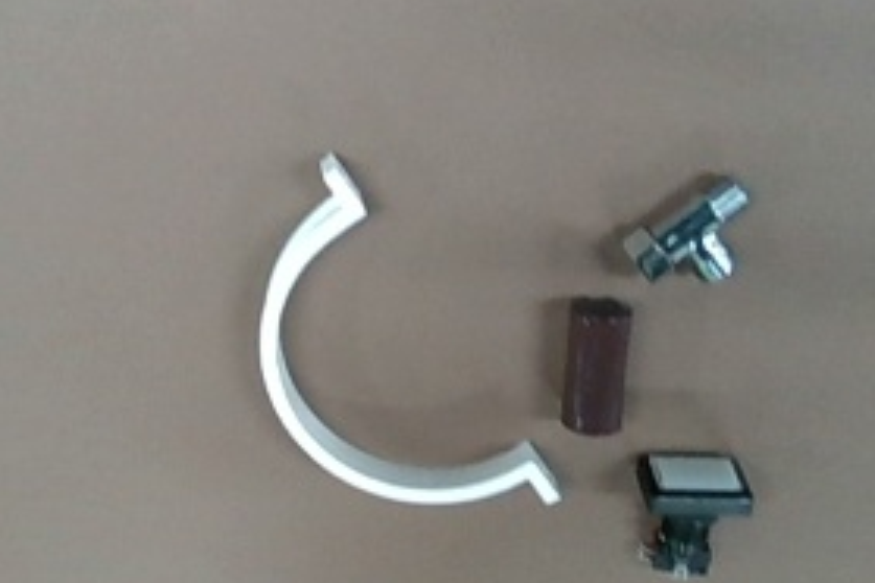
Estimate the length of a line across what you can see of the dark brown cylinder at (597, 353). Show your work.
True size ~ 6.5 cm
Endpoints: (591, 434), (601, 300)
Size in pixels = sqrt((601 - 591)**2 + (434 - 300)**2) = 134 px
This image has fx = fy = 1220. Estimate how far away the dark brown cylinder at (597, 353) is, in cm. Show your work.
Depth = focal length * true size / size in pixels = 1220 * 6.5 / 134 = 59.2 cm
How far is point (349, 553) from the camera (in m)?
0.625
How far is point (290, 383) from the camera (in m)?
0.589
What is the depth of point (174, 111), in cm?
55.6
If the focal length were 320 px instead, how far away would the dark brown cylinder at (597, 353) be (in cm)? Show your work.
Depth = focal length * true size / size in pixels = 320 * 6.5 / 134 = 15.5 cm
